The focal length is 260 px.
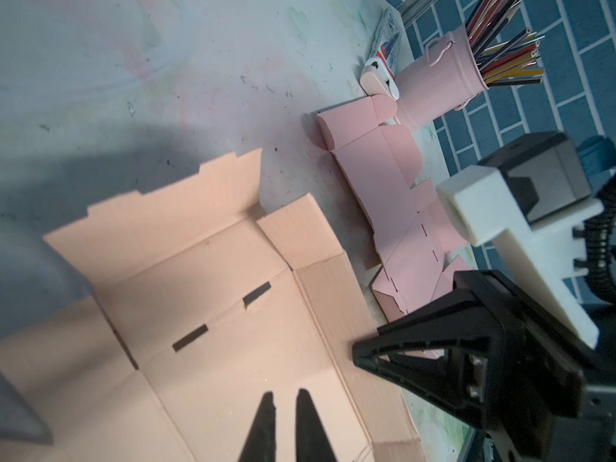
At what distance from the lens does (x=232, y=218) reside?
0.509ft

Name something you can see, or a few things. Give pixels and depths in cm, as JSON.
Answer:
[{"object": "flat panel", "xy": [225, 360], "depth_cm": 14.5}]

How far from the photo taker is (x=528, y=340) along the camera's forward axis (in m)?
0.142

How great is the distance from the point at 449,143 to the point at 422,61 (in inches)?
11.92

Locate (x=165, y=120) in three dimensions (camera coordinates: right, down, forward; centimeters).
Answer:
(-10.1, -7.1, 17.9)

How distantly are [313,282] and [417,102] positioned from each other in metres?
0.379

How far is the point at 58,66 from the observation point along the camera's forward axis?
0.142 m

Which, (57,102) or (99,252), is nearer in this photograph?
(99,252)

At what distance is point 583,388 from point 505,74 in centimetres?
39.7

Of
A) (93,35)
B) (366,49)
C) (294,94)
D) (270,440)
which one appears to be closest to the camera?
(270,440)

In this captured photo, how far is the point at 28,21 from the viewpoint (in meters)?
0.138

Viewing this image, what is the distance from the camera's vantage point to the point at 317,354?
7.09 inches

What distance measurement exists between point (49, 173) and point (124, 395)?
11.4cm

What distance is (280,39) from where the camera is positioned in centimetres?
29.6

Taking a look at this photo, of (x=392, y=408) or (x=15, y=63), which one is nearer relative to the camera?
(x=15, y=63)

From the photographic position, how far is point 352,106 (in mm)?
357

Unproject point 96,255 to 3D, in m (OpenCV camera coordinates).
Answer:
(-0.096, 0.010, 0.108)

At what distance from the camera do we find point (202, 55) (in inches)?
8.49
